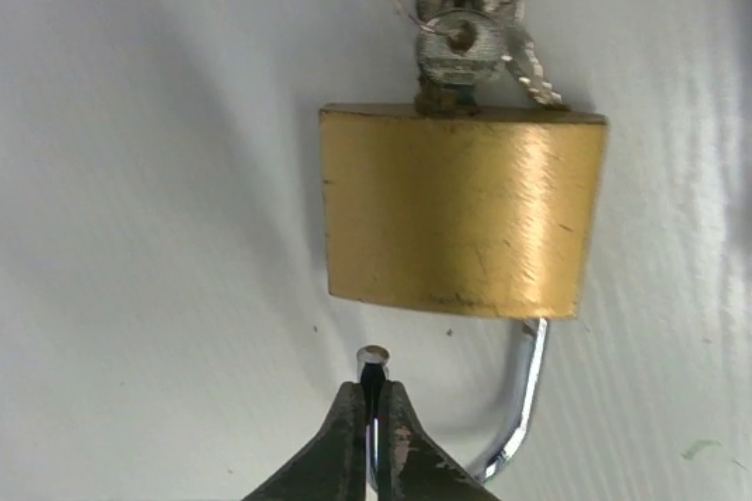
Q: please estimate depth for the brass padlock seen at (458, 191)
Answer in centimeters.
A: 13.4 centimeters
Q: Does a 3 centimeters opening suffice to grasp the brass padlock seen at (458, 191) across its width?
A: No
